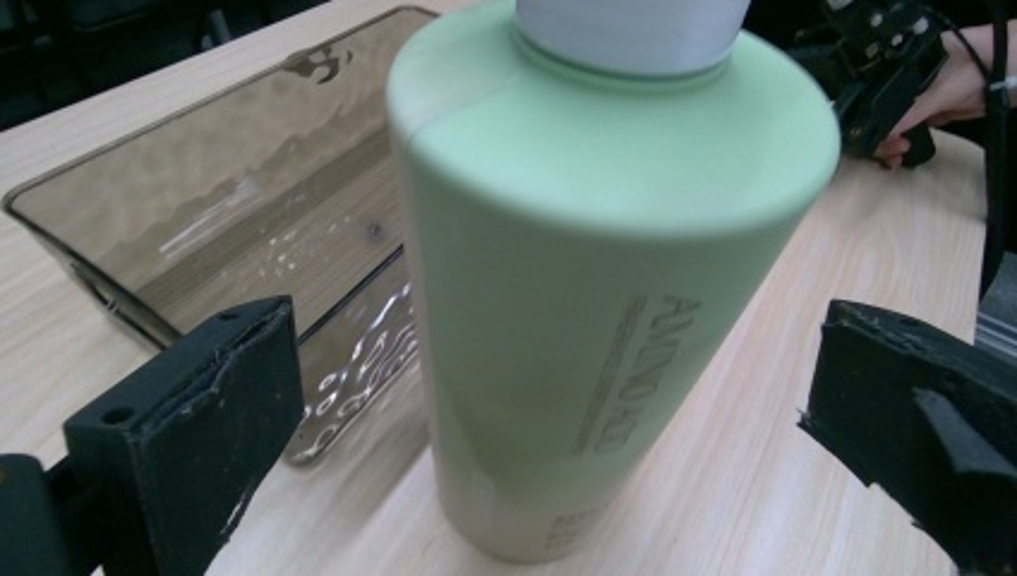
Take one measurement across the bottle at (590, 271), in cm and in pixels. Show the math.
Real span ≈ 6.9 cm
Edges: (415, 295), (783, 245)
Apparent span = √((783 - 415)² + (295 - 245)²) = 371 px
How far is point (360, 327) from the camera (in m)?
0.206
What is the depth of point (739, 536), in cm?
21.7
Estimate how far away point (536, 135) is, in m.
0.078
